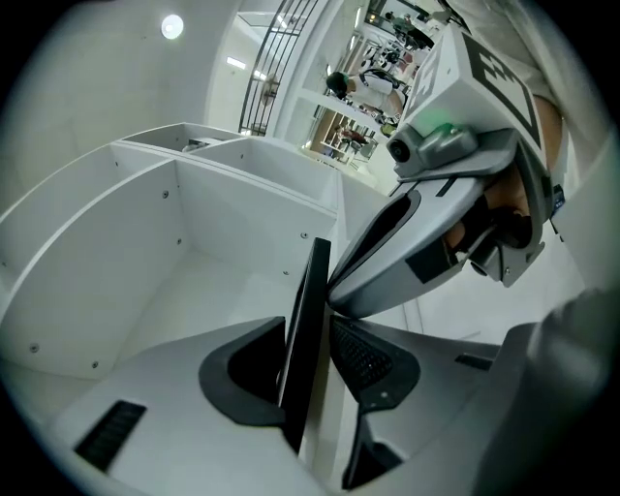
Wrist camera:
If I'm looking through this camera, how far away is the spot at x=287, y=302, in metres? roughly 0.355 metres
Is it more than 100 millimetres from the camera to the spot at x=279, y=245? yes
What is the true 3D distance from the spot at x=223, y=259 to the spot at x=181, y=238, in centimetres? roughly 12.0 centimetres
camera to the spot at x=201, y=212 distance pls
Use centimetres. roughly 26.3 centimetres
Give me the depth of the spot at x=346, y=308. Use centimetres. roughly 8.0 centimetres
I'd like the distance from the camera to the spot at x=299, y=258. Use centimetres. roughly 30.9 centimetres
